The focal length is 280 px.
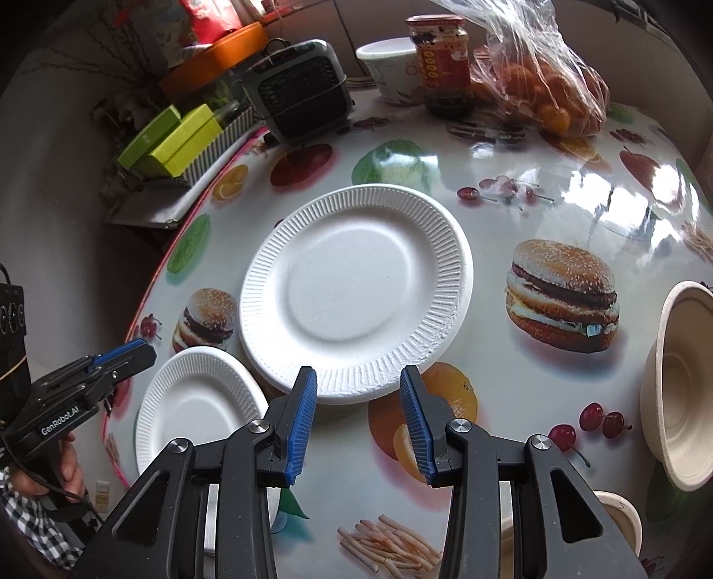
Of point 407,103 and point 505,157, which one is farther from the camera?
point 407,103

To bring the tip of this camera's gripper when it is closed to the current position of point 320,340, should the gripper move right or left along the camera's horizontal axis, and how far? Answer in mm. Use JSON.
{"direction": "left", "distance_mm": 25}

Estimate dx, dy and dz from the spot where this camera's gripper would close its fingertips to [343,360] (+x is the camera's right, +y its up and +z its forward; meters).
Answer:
(-0.009, 0.000, 0.040)

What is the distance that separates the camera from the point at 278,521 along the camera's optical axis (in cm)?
14.0

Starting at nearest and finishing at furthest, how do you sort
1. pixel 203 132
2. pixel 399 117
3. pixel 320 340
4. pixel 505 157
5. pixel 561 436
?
pixel 561 436, pixel 320 340, pixel 505 157, pixel 399 117, pixel 203 132

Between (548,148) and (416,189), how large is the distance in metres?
0.165

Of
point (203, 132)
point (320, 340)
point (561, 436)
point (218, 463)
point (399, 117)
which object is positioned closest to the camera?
point (218, 463)

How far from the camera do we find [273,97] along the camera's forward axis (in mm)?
248

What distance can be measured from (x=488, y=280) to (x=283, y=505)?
20.9 cm

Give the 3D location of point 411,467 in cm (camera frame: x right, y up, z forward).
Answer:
(3.3, -9.6, 13.7)

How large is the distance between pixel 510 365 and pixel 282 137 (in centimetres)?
35.9

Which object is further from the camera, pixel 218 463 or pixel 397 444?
pixel 397 444

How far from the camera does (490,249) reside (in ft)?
0.588

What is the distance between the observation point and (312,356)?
0.177 m

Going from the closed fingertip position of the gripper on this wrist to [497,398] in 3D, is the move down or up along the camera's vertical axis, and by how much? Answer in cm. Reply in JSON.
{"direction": "down", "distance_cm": 2.0}

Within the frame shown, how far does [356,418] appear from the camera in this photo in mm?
160

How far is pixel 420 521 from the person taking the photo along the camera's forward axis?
12.0 cm

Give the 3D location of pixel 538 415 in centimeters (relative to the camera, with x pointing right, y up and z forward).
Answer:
(10.7, -6.6, 12.5)

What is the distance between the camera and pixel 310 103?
270 millimetres

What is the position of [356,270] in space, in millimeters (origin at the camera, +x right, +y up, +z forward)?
(0, 24, 199)

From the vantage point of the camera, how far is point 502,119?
241 millimetres

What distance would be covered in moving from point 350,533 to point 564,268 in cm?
23.0

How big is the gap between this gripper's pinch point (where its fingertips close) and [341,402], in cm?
3.1

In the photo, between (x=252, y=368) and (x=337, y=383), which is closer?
(x=337, y=383)

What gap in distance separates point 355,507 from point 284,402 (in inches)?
4.12

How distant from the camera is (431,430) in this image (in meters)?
0.071

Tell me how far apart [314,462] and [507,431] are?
12.1 centimetres
